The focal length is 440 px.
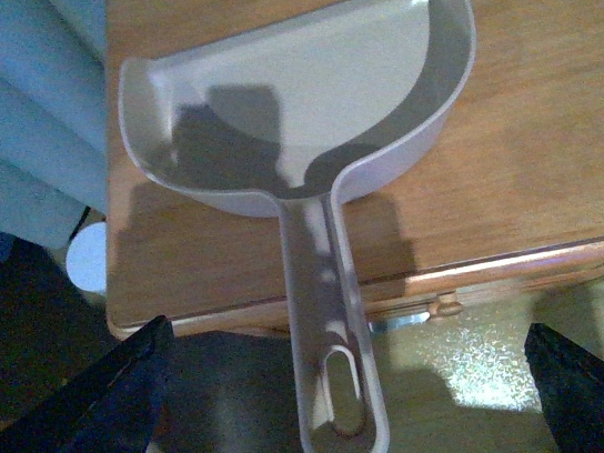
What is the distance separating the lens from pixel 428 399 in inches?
27.01

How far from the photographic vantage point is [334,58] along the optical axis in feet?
1.03

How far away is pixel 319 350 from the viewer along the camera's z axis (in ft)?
0.59

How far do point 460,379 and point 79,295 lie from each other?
707 mm

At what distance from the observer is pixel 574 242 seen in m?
0.24

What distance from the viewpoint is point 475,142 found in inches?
10.64

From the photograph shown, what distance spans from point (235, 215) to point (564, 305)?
2.003 feet

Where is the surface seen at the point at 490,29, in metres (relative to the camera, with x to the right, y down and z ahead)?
(0.125, -0.130, 0.294)

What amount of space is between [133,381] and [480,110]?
262 millimetres

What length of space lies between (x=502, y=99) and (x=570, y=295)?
0.54m

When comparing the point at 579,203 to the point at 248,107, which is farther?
the point at 248,107

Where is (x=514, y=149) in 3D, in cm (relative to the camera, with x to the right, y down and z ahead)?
(12.8, -4.6, 26.4)

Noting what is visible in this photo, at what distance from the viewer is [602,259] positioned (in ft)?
0.81

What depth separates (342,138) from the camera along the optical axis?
29.4cm

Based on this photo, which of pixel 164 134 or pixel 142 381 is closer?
pixel 142 381

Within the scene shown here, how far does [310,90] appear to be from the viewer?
1.020 ft

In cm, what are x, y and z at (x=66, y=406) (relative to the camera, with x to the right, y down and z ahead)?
(-3.8, 2.9, 7.0)

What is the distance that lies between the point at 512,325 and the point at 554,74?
0.52 metres

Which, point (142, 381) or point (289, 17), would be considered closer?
point (142, 381)

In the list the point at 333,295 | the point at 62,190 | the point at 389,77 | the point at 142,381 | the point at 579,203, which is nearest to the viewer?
the point at 142,381

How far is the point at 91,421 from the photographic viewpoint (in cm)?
6.9

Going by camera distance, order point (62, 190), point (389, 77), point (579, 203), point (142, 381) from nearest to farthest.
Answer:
point (142, 381)
point (579, 203)
point (389, 77)
point (62, 190)

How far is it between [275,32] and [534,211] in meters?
0.22
